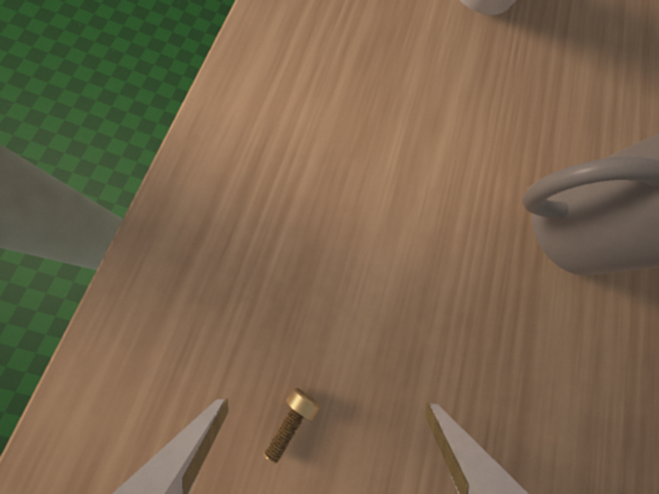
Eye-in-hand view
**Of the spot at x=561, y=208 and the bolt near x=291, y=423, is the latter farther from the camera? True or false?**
False.

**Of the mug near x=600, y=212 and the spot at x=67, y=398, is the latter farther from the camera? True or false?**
False.

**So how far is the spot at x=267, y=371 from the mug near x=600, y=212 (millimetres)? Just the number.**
188

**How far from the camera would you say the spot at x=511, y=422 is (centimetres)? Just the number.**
16.7

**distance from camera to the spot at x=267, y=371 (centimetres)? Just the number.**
15.1

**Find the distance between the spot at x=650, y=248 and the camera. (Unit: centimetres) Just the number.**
14.5

